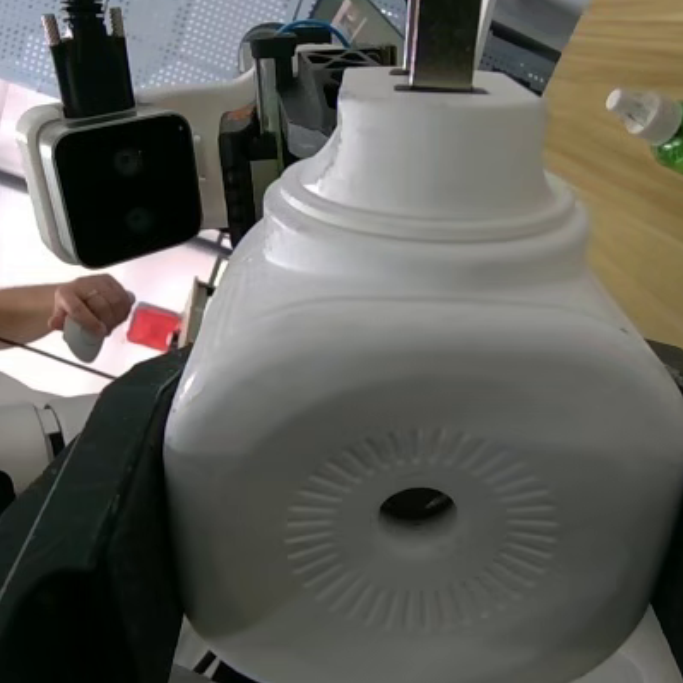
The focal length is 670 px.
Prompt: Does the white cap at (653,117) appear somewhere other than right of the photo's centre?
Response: no

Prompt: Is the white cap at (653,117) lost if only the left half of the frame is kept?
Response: yes

